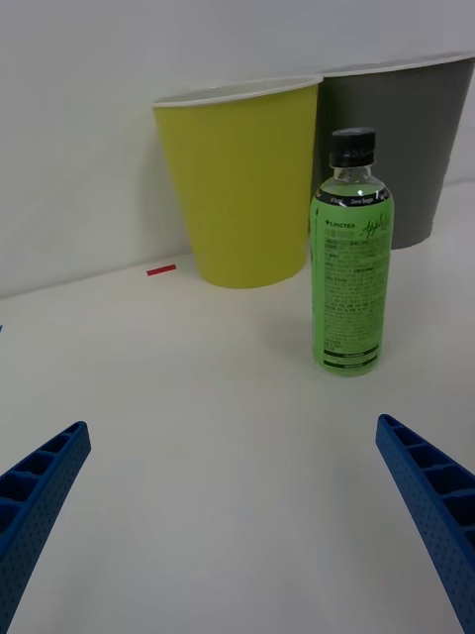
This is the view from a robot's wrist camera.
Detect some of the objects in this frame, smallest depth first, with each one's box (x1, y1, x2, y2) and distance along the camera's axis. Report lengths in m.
- green bottle: [311, 128, 394, 376], 0.275 m
- yellow bucket: [153, 76, 322, 288], 0.415 m
- gray bucket: [313, 53, 475, 249], 0.445 m
- red tape strip: [146, 264, 176, 276], 0.602 m

